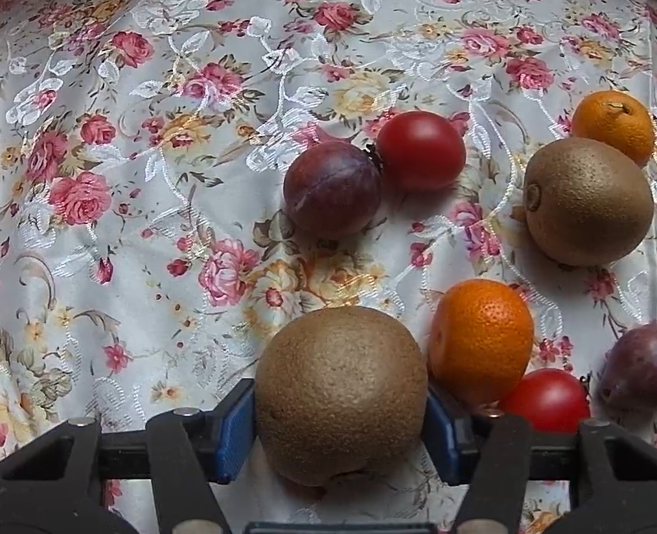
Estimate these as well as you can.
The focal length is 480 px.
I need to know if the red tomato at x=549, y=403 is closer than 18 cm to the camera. Yes.
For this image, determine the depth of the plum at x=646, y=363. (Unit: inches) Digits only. 5.6
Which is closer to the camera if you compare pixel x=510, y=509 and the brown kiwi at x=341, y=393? pixel x=510, y=509
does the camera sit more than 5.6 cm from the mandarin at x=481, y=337 Yes.
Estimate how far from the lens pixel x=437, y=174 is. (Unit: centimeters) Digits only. 17.4
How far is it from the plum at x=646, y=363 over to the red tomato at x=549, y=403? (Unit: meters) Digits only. 0.044
